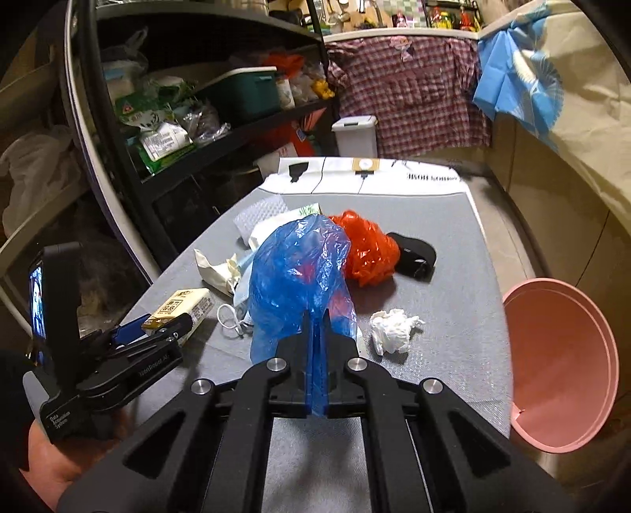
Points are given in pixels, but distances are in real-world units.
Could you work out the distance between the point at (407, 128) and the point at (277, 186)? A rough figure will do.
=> 0.92 metres
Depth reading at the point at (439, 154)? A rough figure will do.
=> 1.12 metres
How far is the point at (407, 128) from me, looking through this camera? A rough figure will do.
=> 1.06 metres
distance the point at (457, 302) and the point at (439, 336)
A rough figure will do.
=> 0.05 metres
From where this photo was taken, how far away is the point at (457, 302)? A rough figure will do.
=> 0.21 metres
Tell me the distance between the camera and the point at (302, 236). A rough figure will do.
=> 0.14 metres
